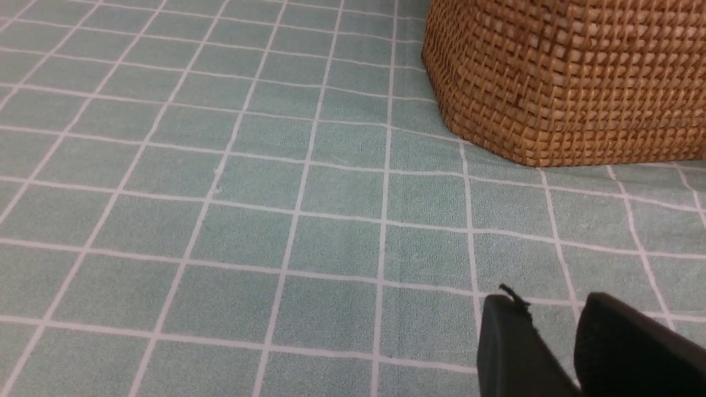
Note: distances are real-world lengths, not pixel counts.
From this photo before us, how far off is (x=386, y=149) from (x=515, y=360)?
0.239 m

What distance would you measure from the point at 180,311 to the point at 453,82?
0.212 meters

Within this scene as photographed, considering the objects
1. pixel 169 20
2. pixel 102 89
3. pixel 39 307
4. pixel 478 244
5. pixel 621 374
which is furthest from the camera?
pixel 169 20

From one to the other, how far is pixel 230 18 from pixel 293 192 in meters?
0.201

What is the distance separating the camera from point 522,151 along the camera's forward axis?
309 millimetres

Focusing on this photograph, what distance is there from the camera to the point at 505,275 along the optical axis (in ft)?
0.843

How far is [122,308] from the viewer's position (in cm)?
22.3

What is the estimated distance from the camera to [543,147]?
305 millimetres

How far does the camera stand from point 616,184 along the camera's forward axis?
313 mm

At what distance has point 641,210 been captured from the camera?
0.300 m

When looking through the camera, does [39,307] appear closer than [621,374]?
No

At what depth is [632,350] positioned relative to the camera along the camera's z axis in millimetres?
97

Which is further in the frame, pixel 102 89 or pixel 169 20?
pixel 169 20

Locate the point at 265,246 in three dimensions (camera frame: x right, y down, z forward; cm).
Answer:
(-4.6, 2.1, 25.5)

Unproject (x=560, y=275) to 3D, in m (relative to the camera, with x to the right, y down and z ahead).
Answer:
(0.106, 0.037, 0.260)

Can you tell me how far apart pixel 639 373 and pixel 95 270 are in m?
0.225

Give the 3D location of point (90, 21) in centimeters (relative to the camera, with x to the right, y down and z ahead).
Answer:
(-20.2, -14.0, 38.2)

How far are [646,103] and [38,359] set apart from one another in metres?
0.333

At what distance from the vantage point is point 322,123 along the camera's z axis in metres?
0.327

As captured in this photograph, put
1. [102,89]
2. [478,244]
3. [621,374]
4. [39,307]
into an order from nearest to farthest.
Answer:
[621,374] → [39,307] → [478,244] → [102,89]

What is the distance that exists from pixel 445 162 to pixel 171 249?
6.64 inches

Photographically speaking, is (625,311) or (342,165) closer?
(625,311)

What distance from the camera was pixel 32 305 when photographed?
0.219 m
